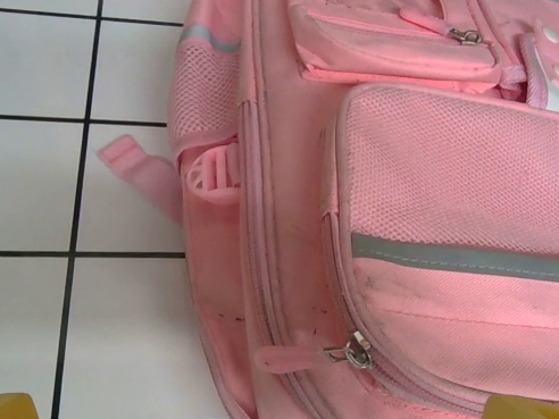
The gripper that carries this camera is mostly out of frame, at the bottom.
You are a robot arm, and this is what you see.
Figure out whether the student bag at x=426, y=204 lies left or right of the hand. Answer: right
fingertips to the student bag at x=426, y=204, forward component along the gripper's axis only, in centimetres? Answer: 10.9
